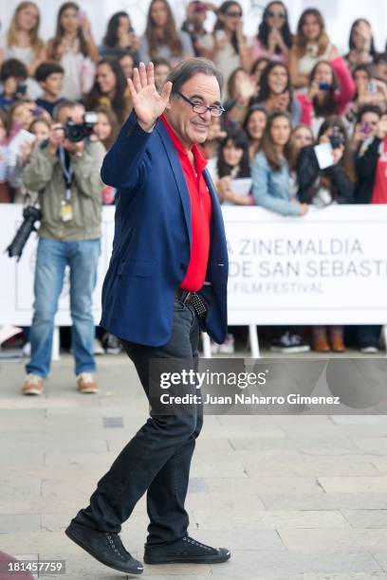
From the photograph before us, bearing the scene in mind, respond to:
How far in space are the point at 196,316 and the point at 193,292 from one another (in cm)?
11

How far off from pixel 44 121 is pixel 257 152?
191cm

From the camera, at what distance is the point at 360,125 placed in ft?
36.3

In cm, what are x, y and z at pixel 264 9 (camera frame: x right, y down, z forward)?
(69, -275, 1184)

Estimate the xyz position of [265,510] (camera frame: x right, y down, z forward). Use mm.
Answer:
(335, 1031, 5641)

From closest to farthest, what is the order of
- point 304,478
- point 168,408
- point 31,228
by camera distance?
point 168,408 < point 304,478 < point 31,228

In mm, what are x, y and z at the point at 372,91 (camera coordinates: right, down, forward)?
(1721, -1913, 11617)

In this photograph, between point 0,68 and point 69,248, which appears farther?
point 0,68

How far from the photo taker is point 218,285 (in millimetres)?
4883

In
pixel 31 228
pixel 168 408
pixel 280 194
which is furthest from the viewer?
pixel 280 194

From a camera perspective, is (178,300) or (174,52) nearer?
(178,300)

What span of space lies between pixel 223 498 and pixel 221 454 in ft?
3.19

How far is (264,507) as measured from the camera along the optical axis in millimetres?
5691

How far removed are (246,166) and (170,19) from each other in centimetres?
195

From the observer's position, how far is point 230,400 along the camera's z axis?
4.88 m

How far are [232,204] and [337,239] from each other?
0.96 meters

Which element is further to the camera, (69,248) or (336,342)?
(336,342)

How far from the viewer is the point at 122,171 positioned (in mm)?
4410

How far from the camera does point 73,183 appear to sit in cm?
864

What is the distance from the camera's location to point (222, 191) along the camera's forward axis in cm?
1048

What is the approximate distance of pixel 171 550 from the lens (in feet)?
16.0

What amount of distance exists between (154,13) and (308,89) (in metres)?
1.66

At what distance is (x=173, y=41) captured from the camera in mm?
11672
